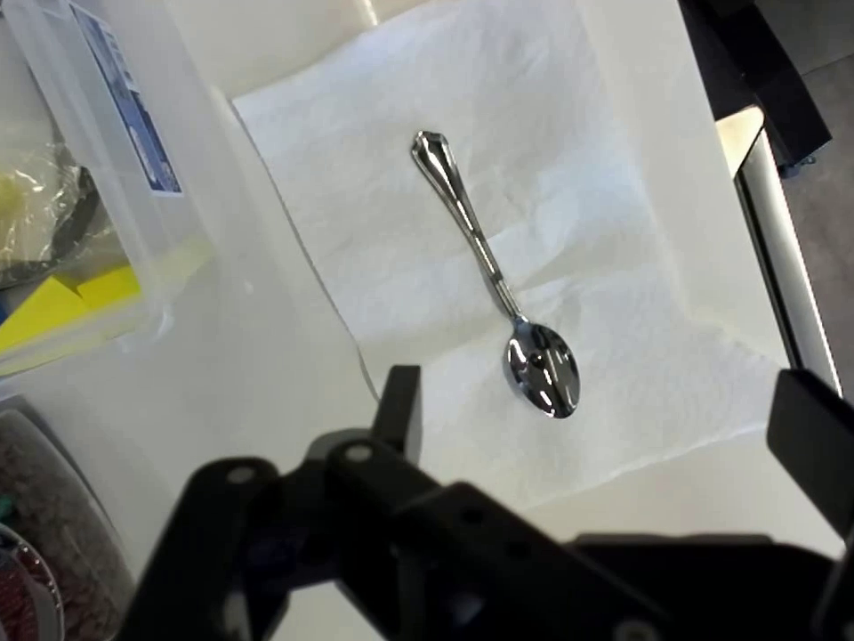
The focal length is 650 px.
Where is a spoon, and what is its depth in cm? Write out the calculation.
Position in the image: (540, 357)
Edge pixels: (417, 134), (569, 415)
Size in pixels = sqrt((569 - 417)^2 + (415 - 134)^2) = 319 px
True size ≈ 17.4 cm
Distance from the camera = focal length * true size / size in pixels = 650 * 17.4 / 319 = 35.5 cm
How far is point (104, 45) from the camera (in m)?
0.310
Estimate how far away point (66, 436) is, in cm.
39.5
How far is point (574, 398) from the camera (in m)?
0.367
